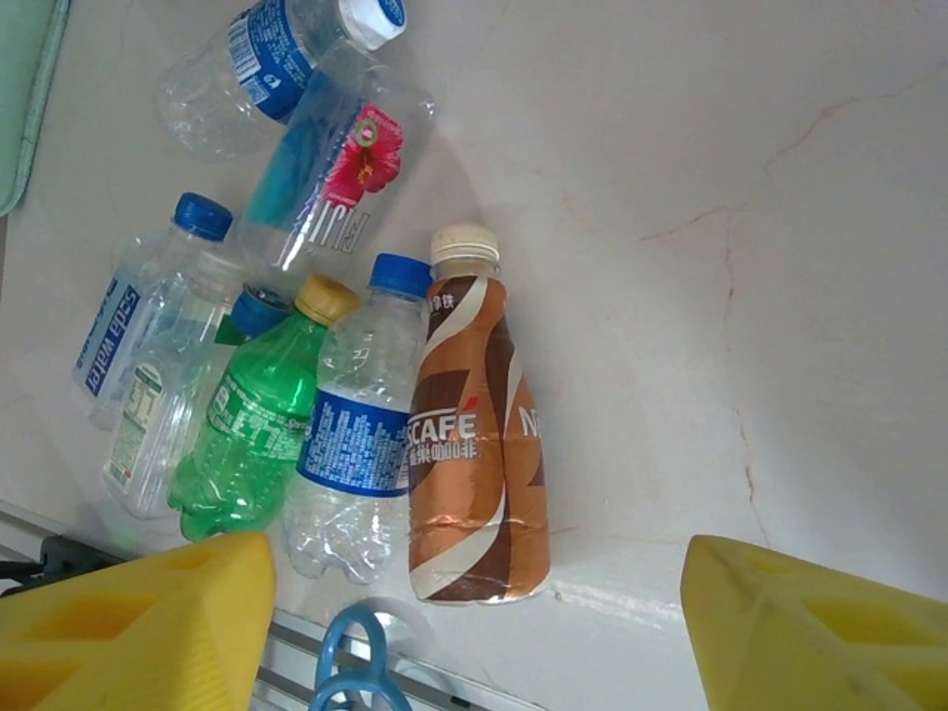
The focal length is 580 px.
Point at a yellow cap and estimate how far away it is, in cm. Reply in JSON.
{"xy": [323, 299], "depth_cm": 29.0}
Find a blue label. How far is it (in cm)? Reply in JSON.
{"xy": [353, 451], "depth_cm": 26.1}
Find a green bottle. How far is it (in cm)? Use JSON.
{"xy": [228, 488], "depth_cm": 30.7}
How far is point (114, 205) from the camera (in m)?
0.47
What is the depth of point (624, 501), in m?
0.25
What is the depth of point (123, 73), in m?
0.48
